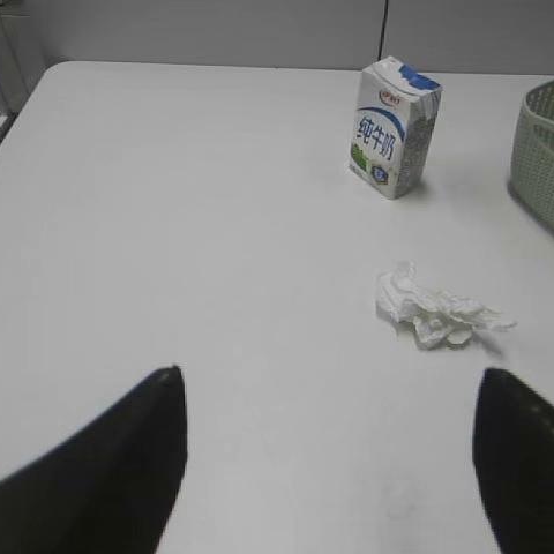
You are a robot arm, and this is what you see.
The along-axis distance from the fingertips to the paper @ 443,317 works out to 25.0 centimetres.
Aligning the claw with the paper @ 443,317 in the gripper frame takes 8.4 centimetres right and 10.6 centimetres down.
